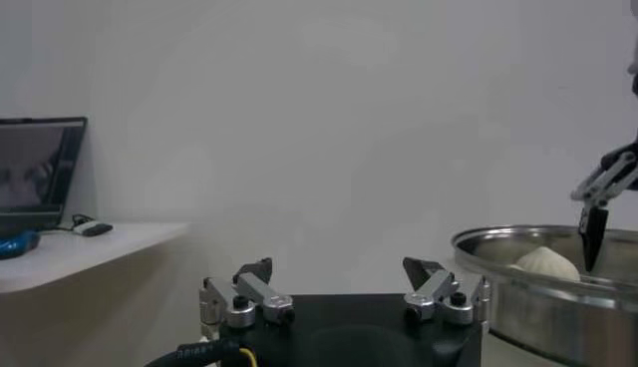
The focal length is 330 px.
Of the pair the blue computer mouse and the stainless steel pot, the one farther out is the blue computer mouse.
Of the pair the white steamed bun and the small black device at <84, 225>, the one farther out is the small black device.
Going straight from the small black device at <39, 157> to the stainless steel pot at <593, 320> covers 0.940 meters.
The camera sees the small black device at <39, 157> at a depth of 0.687 meters.
